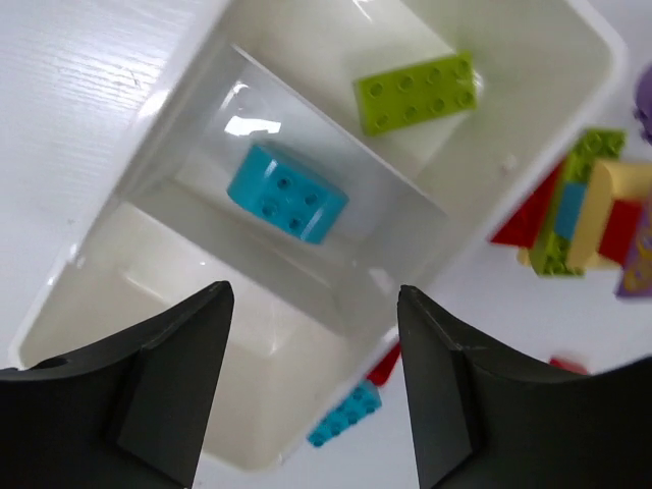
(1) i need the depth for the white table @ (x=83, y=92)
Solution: 223 mm
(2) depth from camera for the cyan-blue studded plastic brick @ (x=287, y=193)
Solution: 211 mm
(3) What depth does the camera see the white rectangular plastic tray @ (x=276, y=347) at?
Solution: 293 mm
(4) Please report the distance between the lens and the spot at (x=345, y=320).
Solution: 226 mm
